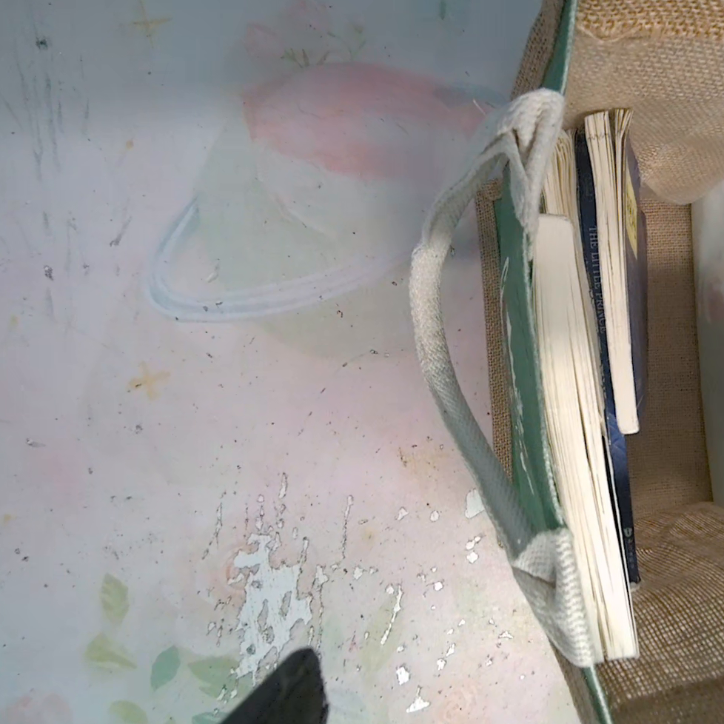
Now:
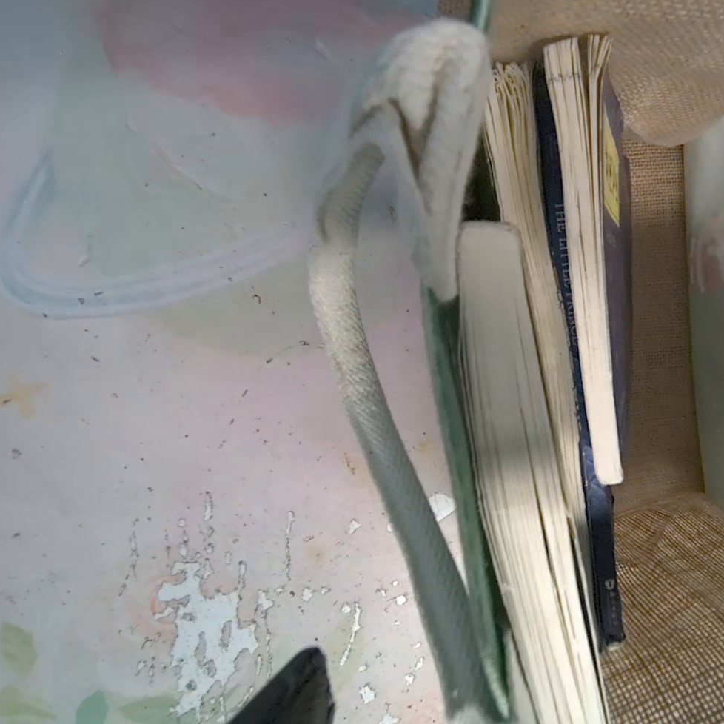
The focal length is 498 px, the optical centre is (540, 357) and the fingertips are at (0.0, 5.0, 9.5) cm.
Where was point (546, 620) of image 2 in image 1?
[583, 496]
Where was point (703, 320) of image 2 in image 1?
[710, 347]
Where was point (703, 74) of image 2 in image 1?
[700, 140]
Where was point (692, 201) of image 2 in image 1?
[699, 249]
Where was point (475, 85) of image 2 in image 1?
[557, 123]
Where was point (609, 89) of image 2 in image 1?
[630, 150]
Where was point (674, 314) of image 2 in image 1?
[685, 344]
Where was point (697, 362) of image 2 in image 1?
[707, 385]
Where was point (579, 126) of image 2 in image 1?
[608, 169]
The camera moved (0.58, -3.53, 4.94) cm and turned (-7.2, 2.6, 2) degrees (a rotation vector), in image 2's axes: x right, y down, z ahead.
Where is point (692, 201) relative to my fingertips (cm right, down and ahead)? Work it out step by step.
In image 1: (699, 249)
Lens distortion: small, but non-square pixels can throw off triangulation
Estimated depth ≈ 29.8 cm
Right of the camera ≈ 9.2 cm
Down from the camera ≈ -8.8 cm
Offset = (right, down, depth) - fingertips = (9.2, -8.8, 29.8) - (0.0, 5.0, 9.5) = (9.2, -13.8, 20.3) cm
Between the fingers? no
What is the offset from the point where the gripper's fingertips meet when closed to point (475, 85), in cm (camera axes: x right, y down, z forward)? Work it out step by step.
In image 1: (557, 123)
Lens distortion: small
Without the rotation = (557, 123) rotated by (7.2, -2.6, -2) degrees = (525, 41)
Disparity in x = 525 - 475 = 50 px
Pixels from centre = 525 - 540 = -15 px
Depth = (focal length · move right - pixels from centre · move ahead) / disparity = (498 · 0.58 - (-15) · 4.94) / 50 = (288.84 - (-74.1)) / 50 = 362.94 / 50 = 7.3 cm
Right of the camera ≈ -0.9 cm
Down from the camera ≈ -3.7 cm
Offset = (right, down, depth) - fingertips = (-0.9, -3.7, 7.3) - (0.0, 5.0, 9.5) = (-0.9, -8.7, -2.2) cm
Between the fingers? no
